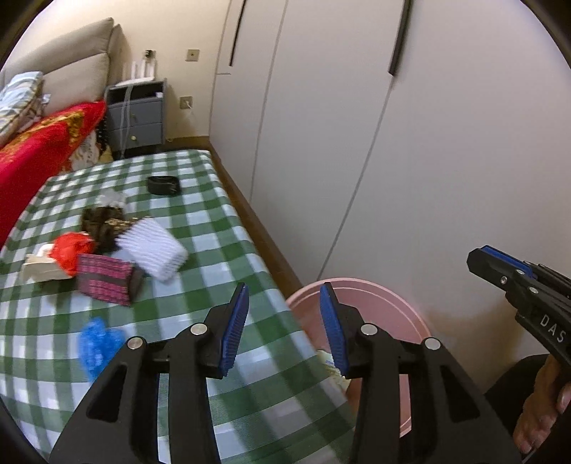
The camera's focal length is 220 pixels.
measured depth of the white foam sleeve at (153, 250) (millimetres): 215
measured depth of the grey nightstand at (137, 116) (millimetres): 807
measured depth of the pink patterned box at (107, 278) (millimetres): 172
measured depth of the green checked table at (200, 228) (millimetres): 296
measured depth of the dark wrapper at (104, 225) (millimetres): 212
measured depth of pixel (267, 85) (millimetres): 567
